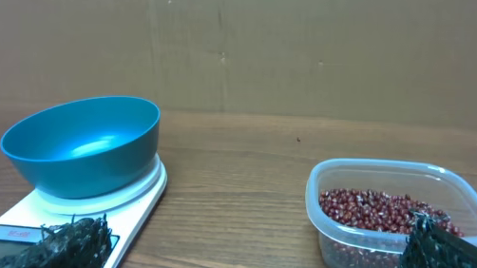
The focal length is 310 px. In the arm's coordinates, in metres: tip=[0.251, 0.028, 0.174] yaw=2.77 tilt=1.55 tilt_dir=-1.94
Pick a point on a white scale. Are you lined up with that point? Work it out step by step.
White scale: pixel (12, 233)
Where the gripper would land if lowered straight down: below the image
Gap right in the image ≈ -0.254 m
Gap up in the image ≈ 0.160 m
Image right, in the arm's axes = (cos(yaw), sin(yaw)) = (cos(2.77), sin(2.77)) = (-0.932, 0.363)
Image up, in the arm's axes = (-sin(yaw), cos(yaw)) = (-0.363, -0.932)
Move = gap right × image right + gap up × image up = -0.254 × (-0.932, 0.363) + 0.160 × (-0.363, -0.932) = (0.179, -0.241) m
Target = tip + move = (0.251, 0.028) + (0.179, -0.241) = (0.430, -0.213) m
Distance to move = √(0.179² + (-0.241)²) = 0.300 m
Lined up (within 0.02 m)? 0.300 ≥ 0.02, so no
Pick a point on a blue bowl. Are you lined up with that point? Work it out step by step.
Blue bowl: pixel (64, 134)
Where the gripper would land if lowered straight down: below the image
Gap right in the image ≈ -0.264 m
Gap up in the image ≈ 0.288 m
Image right, in the arm's axes = (cos(yaw), sin(yaw)) = (cos(2.77), sin(2.77)) = (-0.932, 0.363)
Image up, in the arm's axes = (-sin(yaw), cos(yaw)) = (-0.363, -0.932)
Move = gap right × image right + gap up × image up = -0.264 × (-0.932, 0.363) + 0.288 × (-0.363, -0.932) = (0.142, -0.364) m
Target = tip + move = (0.251, 0.028) + (0.142, -0.364) = (0.393, -0.336) m
Distance to move = √(0.142² + (-0.364)²) = 0.391 m
Lined up (within 0.02 m)? 0.391 ≥ 0.02, so no
